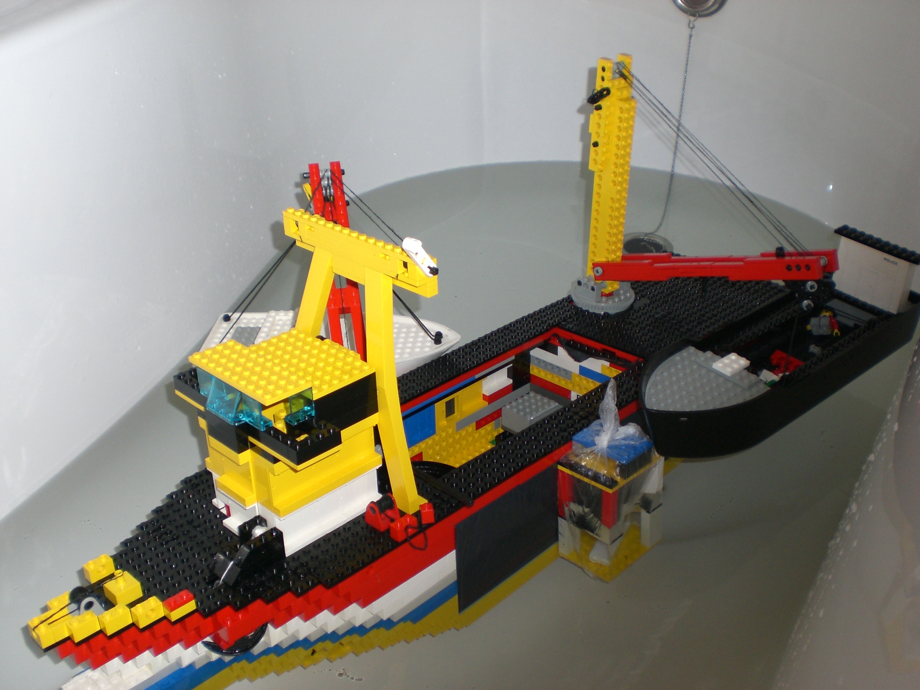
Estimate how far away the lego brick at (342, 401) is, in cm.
60.7
